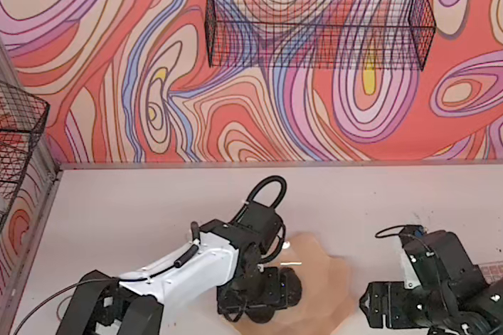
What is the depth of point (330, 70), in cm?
110.3
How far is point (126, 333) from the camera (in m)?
0.507
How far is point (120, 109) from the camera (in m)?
1.156
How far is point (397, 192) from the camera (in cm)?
120.0
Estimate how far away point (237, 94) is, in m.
1.135
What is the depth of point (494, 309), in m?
0.571
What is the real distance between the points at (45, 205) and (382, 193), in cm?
78.3
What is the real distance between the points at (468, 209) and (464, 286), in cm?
58.3
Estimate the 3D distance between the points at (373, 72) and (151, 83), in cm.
47.2
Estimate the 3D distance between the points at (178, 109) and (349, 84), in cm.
38.1
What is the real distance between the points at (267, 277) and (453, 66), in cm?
60.8
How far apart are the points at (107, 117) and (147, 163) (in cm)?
15.4
